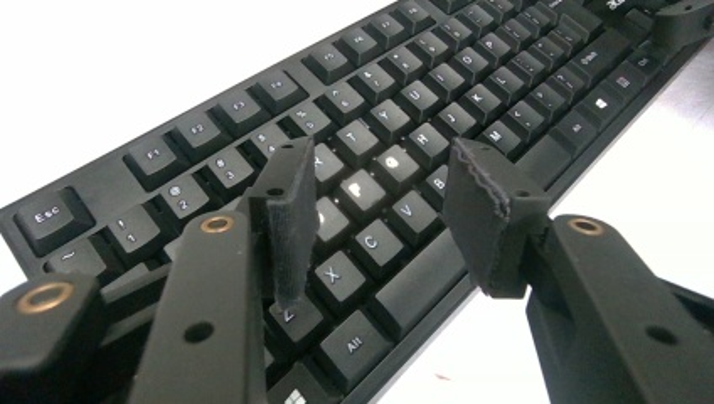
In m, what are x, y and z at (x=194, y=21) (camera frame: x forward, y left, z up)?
(0.196, 0.088, 0.098)

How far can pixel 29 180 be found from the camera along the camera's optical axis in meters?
0.144

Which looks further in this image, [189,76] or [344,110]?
[189,76]

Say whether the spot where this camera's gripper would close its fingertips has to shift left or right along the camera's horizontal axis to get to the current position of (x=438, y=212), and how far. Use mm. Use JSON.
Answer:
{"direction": "right", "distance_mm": 27}

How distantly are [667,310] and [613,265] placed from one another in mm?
11

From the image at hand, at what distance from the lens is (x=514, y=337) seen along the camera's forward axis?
0.141 m

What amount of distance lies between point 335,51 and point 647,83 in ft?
0.541

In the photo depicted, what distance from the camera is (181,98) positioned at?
17.2cm

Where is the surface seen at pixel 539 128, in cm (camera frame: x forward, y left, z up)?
(16.7, -8.4, 3.4)

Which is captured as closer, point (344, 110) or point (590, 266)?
point (590, 266)

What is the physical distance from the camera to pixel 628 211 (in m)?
0.174

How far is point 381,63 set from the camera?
6.83 inches

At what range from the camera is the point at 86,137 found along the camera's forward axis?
15.6cm

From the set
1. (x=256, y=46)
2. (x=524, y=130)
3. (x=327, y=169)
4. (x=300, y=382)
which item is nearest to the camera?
(x=300, y=382)

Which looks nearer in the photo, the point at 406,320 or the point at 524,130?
the point at 406,320

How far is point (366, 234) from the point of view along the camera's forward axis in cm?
13.2

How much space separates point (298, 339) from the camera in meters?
0.114

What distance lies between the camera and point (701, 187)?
18.6cm

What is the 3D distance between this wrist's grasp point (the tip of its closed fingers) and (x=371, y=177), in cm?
3.4

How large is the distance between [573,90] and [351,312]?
0.152m

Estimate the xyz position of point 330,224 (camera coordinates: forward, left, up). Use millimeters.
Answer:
(131, 9, -8)

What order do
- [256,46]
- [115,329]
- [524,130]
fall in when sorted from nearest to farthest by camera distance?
1. [115,329]
2. [524,130]
3. [256,46]

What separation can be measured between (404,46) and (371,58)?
0.73 inches

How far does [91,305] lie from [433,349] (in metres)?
0.112

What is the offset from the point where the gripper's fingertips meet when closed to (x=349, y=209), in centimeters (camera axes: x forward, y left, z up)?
(3.0, 0.8, -0.7)

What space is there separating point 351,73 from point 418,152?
5.0cm

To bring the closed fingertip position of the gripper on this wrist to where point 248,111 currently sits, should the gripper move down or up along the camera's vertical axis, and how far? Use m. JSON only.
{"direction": "up", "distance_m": 0.032}
